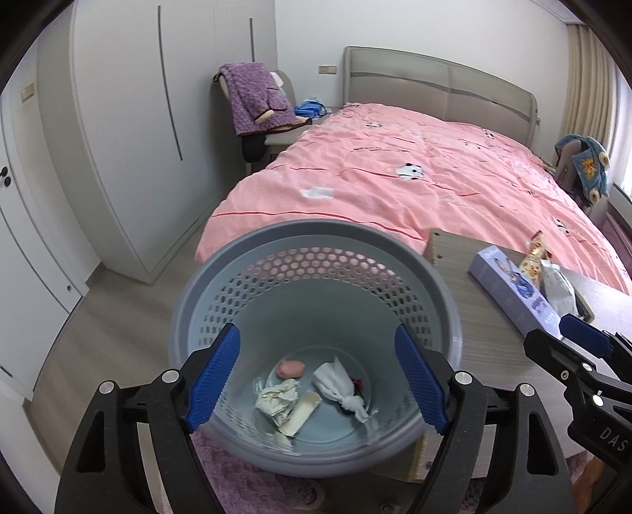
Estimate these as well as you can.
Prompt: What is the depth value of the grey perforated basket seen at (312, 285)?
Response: 0.340 m

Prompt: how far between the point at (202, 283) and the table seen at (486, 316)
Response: 0.305 m

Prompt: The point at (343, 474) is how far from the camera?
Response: 0.111 m

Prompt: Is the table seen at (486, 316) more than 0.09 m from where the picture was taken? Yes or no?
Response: yes

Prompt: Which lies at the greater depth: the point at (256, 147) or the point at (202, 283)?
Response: the point at (256, 147)

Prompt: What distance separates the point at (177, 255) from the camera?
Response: 1.226 m

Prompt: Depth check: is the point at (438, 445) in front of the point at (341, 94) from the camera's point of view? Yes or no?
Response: yes

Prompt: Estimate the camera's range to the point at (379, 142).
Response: 0.830 m

